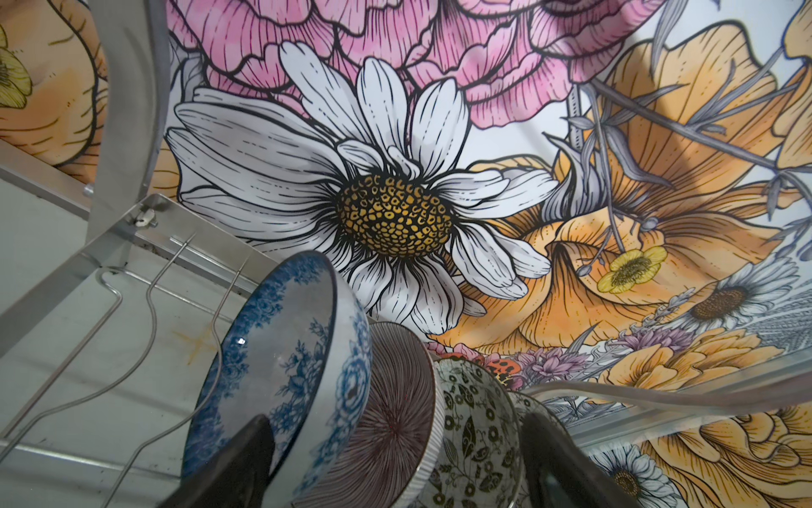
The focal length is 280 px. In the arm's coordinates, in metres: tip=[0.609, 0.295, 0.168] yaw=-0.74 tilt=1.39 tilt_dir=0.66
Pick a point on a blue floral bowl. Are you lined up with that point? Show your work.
Blue floral bowl: pixel (317, 408)
Spot straight below the gripper: (343, 458)
Error right in the image: about -0.019 m
Error up in the image: about 0.009 m
Image right, in the arm's axes = (cos(yaw), sin(yaw)) = (cos(-0.74), sin(-0.74)) = (0.738, -0.674)
Image up, in the arm's axes = (-sin(yaw), cos(yaw)) = (0.674, 0.738)
Move = error right * image right + error up * image up = -0.019 * (0.738, -0.674) + 0.009 * (0.674, 0.738) = (-0.008, 0.019) m
Goal = tip + move = (0.609, 0.295) + (-0.008, 0.019) = (0.601, 0.314) m
Distance to move = sqrt((-0.008)^2 + 0.019^2) = 0.021 m
Lined up (within 0.02 m)? 0.021 >= 0.02, so no
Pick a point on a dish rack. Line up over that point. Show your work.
Dish rack: pixel (114, 399)
Spot straight below the gripper: (343, 458)
Error right in the image: about -0.082 m
Error up in the image: about 0.041 m
Image right, in the arm's axes = (cos(yaw), sin(yaw)) = (cos(-0.74), sin(-0.74)) = (0.738, -0.674)
Image up, in the arm's axes = (-sin(yaw), cos(yaw)) = (0.674, 0.738)
Move = error right * image right + error up * image up = -0.082 * (0.738, -0.674) + 0.041 * (0.674, 0.738) = (-0.033, 0.086) m
Goal = tip + move = (0.609, 0.295) + (-0.033, 0.086) = (0.576, 0.381) m
Distance to move = sqrt((-0.033)^2 + 0.086^2) = 0.092 m
Lined up before moving (within 0.02 m)? 0.092 >= 0.02, so no
